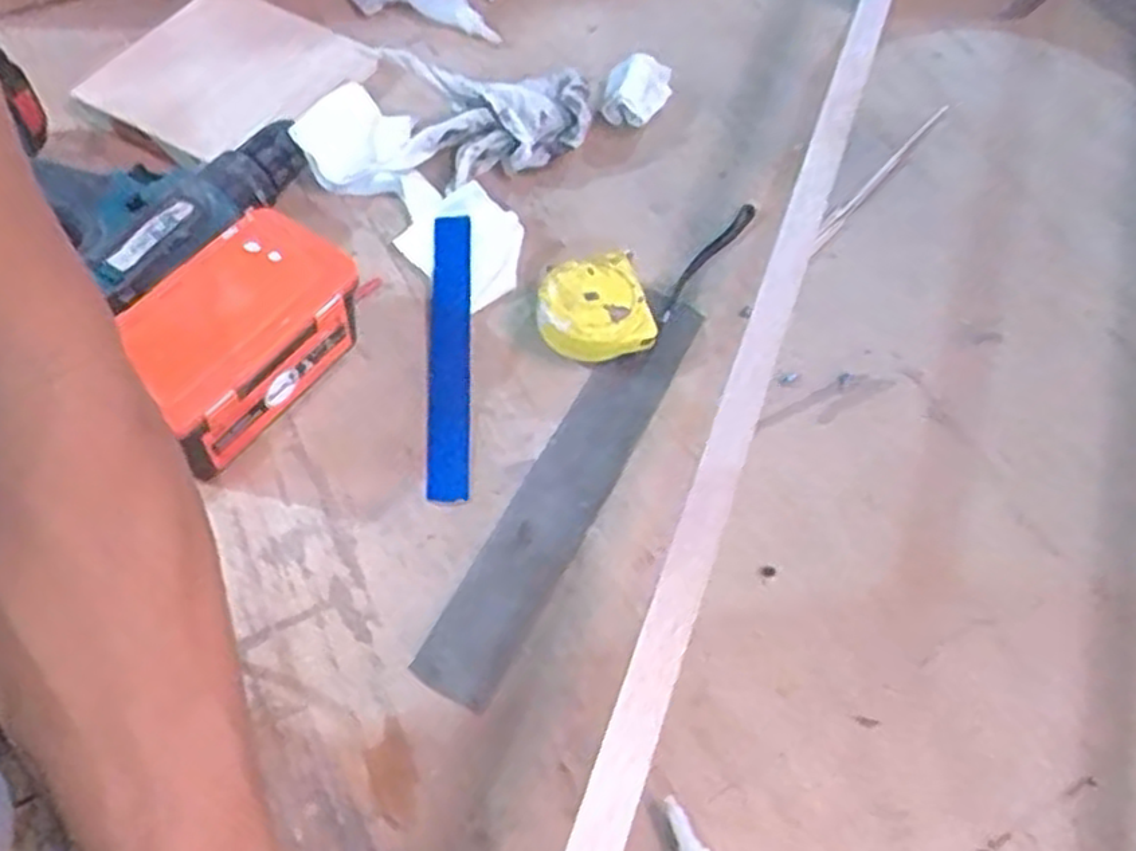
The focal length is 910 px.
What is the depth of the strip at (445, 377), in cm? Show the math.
Opposite edges: (452, 215), (447, 502)
Real size ~ 17.8 cm
Size in pixels = sqrt((452 - 447)**2 + (502 - 215)**2) = 287 px
Depth = focal length * real size / size in pixels = 910 * 17.8 / 287 = 56.4 cm
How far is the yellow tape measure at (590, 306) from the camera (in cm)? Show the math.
Opposite edges: (535, 322), (657, 322)
Real size ~ 7.5 cm
Size in pixels = 657 - 535 = 122 px
Depth = focal length * real size / size in pixels = 910 * 7.5 / 122 = 55.9 cm
